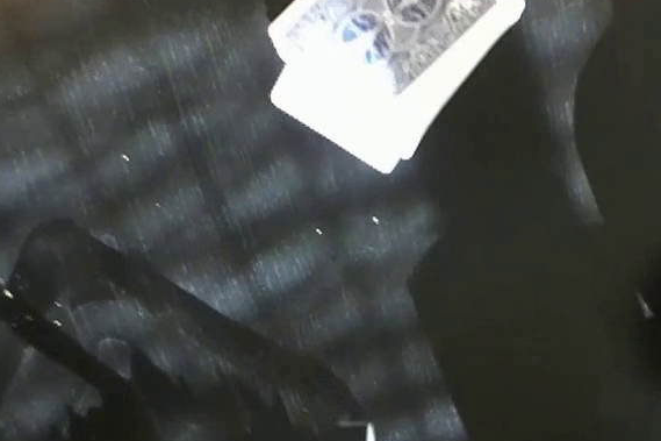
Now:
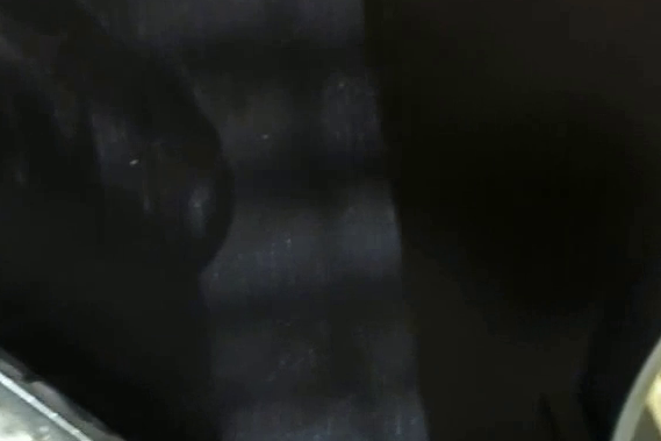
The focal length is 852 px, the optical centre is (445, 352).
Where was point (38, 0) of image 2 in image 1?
[244, 339]
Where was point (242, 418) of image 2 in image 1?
out of view
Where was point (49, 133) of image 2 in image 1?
[259, 403]
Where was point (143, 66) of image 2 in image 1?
[302, 360]
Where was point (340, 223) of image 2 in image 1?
[425, 420]
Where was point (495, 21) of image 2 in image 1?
[491, 296]
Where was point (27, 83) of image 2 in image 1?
[244, 380]
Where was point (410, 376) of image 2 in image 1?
out of view
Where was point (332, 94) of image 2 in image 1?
[407, 353]
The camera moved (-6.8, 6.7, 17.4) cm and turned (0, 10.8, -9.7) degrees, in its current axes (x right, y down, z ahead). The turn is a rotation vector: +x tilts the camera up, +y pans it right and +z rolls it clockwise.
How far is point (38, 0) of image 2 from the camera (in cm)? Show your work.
Match in image 1: (244, 339)
Lens distortion: small
With the camera's turn undone = (244, 339) rotated by (0, -10.8, 9.7) degrees = (71, 288)
Disparity in y = 288 - 0 = 288 px
Pixels from centre = 288 - 352 = -64 px
Depth = (focal length * move down - pixels from centre * move ahead) / disparity = (852 * 6.7 - (-64) * 17.4) / 288 = (5708.4 - (-1113.6)) / 288 = 6822 / 288 = 23.7 cm
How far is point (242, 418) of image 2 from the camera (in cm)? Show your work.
Match in image 1: out of view, so can't triangulate
Depth by eye ~ 28.7 cm
